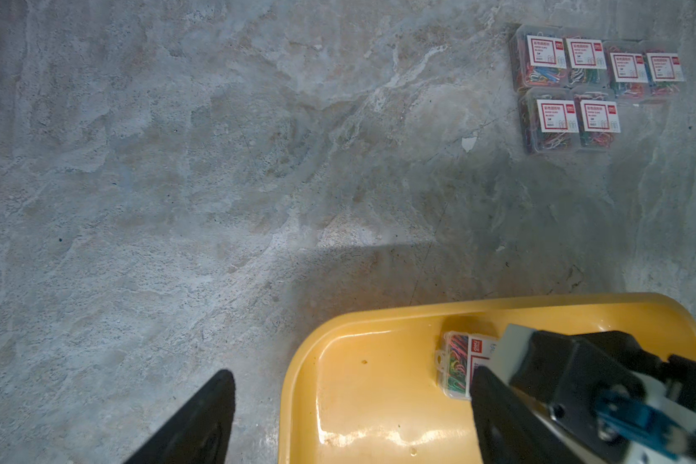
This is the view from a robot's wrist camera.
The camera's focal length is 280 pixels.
Question: Is the target, the yellow tray at (x=367, y=408), left or right of where the fingers are?
Answer: Right.

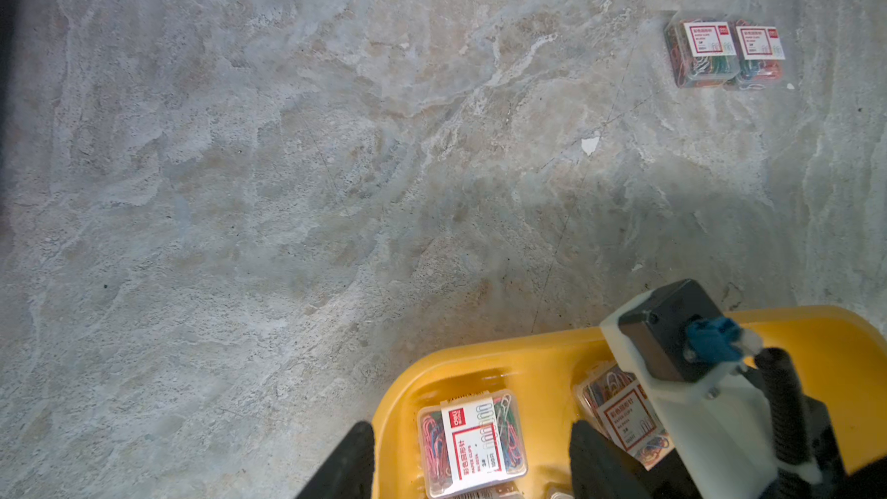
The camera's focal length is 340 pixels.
Question: Is the target, the yellow tray at (x=845, y=360), left or right of where the fingers are?
Answer: Right.

